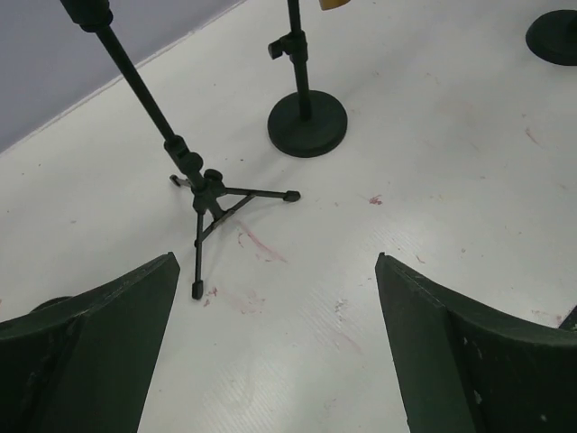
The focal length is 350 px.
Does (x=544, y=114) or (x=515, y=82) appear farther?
(x=515, y=82)

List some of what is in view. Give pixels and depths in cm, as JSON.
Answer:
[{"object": "tripod stand", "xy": [207, 189], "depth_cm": 38.2}]

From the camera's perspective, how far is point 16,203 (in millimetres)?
514

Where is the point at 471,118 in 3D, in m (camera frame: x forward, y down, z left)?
(0.492, -0.144, -0.254)

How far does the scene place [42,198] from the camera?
513mm

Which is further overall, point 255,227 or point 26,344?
point 255,227

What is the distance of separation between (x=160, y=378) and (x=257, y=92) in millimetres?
425

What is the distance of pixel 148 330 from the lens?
0.122m

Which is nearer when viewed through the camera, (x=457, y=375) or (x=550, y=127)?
(x=457, y=375)

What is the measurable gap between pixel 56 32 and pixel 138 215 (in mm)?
309

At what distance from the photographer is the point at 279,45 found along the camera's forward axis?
1.261ft

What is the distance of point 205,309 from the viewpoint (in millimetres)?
412

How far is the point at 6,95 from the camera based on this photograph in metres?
0.529

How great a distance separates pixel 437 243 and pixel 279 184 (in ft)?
0.696

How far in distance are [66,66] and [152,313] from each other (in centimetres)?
60.2

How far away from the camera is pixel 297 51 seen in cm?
39.5

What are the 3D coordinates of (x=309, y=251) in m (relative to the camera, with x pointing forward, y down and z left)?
(0.431, 0.037, -0.023)

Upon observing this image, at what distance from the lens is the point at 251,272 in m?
0.426
